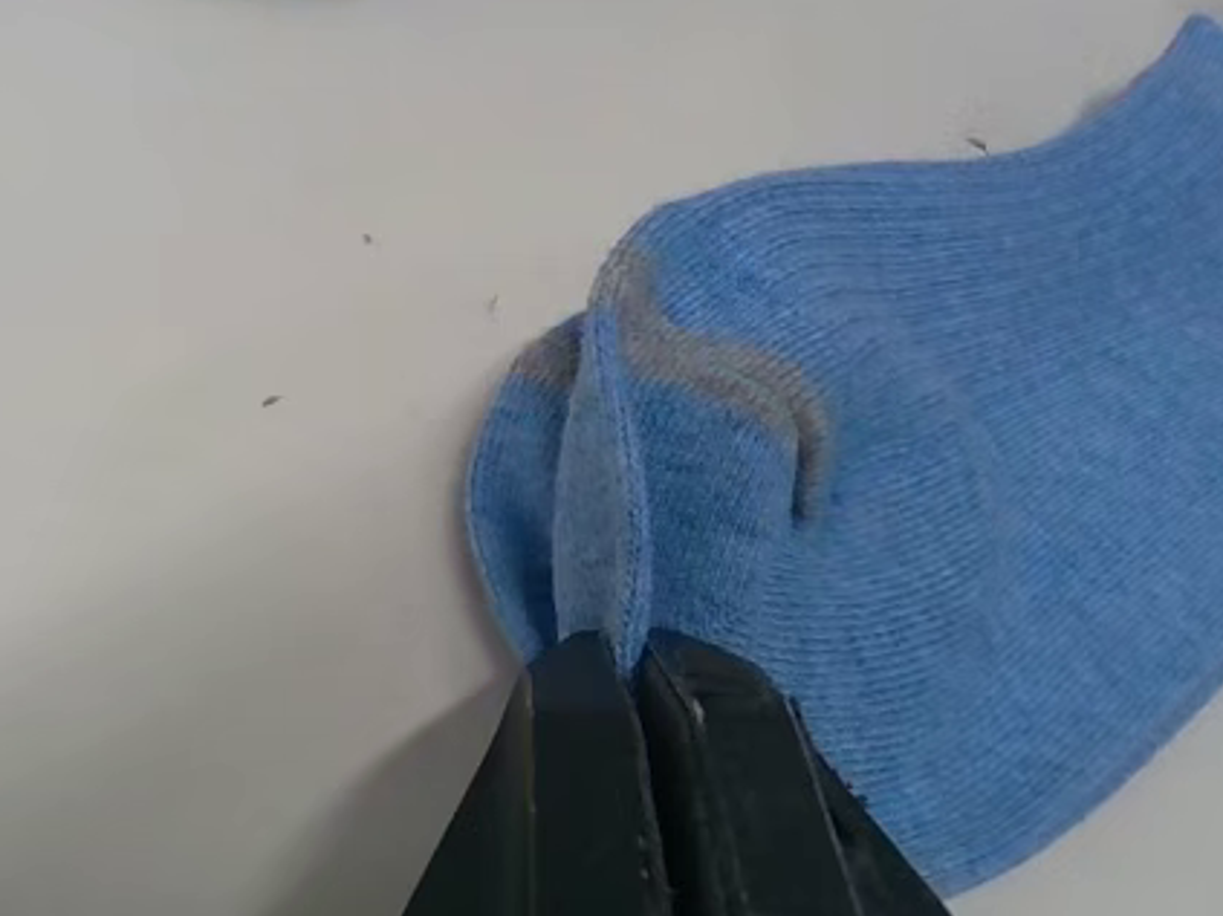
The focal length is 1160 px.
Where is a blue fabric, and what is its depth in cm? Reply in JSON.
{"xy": [990, 443], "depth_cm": 14.2}
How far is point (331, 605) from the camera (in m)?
0.114
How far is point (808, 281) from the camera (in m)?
0.135
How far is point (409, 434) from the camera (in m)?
0.127
